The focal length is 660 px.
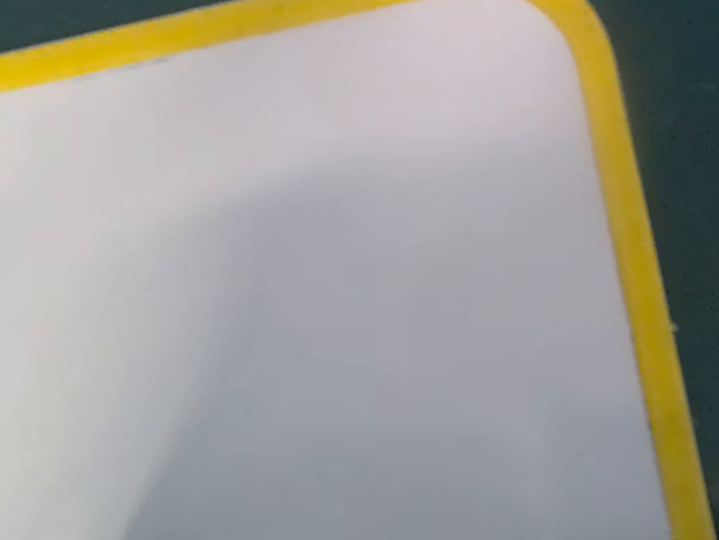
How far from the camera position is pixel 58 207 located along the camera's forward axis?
0.110m

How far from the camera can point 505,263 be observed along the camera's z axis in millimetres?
100

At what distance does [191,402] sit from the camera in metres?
0.105

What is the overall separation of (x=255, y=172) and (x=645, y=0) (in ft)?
0.217

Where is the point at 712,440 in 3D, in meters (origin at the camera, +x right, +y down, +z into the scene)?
(0.053, 0.023, 0.095)

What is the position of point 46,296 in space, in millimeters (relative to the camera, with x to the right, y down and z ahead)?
(-49, 4, 109)

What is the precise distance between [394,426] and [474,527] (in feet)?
0.060

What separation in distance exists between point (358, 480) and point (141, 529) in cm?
3.4

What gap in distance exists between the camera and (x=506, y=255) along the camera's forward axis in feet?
0.328

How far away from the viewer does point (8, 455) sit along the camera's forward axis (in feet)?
0.355

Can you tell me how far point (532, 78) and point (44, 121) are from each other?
78 mm

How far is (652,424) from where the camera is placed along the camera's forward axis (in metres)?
0.096

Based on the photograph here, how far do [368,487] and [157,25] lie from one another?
0.250 ft

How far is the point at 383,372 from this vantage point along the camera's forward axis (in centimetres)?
10.1

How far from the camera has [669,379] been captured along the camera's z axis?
96 mm

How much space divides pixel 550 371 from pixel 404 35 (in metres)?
0.054

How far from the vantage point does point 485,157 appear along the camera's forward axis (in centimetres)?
10.1

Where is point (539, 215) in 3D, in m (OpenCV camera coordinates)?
(0.028, -0.008, 0.100)
